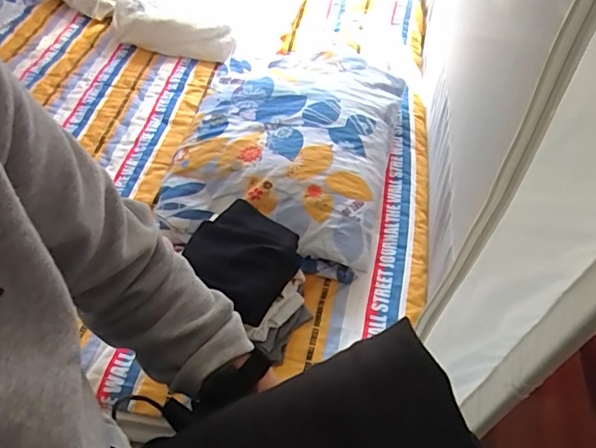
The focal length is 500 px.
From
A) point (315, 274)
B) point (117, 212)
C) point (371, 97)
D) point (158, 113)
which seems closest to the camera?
point (117, 212)

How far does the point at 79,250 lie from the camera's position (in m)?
0.322

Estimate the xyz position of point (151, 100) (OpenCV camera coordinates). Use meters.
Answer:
(-0.481, -0.404, 1.623)

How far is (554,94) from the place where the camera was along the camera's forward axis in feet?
1.086

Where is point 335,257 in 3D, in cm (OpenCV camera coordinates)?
(8.3, 7.5, 112.2)

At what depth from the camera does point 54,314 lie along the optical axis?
26.8 centimetres

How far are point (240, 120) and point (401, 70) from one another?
2.559ft

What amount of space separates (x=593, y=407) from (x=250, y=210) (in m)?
1.314

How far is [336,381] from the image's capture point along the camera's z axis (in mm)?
355

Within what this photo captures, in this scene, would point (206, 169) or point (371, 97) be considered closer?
point (206, 169)

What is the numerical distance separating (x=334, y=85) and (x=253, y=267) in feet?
2.232

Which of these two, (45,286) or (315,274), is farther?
(315,274)

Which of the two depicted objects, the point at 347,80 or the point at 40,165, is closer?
the point at 40,165

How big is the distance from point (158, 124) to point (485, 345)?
1229 mm

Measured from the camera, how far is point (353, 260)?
1116mm

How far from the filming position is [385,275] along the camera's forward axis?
1.181 m

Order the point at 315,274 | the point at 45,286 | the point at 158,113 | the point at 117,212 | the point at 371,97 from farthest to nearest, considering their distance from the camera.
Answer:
the point at 158,113 → the point at 371,97 → the point at 315,274 → the point at 117,212 → the point at 45,286

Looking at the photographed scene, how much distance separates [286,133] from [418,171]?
41.7 centimetres

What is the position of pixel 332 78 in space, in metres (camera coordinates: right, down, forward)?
(0.098, -0.411, 1.411)

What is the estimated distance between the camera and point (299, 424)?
0.338 metres

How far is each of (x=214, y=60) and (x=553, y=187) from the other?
1515mm

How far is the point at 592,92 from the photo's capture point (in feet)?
1.062

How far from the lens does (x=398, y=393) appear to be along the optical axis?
0.336 m
